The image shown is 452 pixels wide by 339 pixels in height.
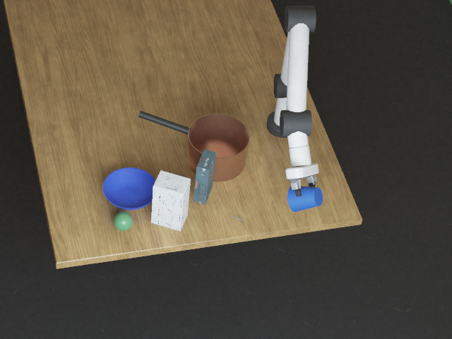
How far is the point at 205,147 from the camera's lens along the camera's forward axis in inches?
158.74

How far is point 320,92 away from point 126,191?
61.20 inches

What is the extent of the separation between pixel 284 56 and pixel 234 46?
0.545 metres

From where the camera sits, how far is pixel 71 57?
4278 mm

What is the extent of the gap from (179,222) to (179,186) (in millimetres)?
138

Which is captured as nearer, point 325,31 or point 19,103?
point 19,103

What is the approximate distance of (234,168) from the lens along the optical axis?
3913 mm

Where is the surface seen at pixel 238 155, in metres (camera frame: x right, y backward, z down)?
(0.039, -3.876, -0.044)

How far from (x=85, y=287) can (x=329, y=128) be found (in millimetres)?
1289

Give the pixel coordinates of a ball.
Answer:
[123,221]

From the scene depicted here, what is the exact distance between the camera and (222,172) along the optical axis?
3.906m

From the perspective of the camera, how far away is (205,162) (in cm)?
377.1

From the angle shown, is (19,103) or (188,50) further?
(19,103)

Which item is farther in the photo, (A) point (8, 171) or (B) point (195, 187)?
(A) point (8, 171)

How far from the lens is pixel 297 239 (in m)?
4.637

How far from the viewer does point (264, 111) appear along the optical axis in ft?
13.690

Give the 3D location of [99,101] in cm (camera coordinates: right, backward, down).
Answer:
(-43.0, -414.3, -23.1)

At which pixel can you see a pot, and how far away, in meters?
[214, 138], 4.062 meters

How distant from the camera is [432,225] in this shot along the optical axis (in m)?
4.740
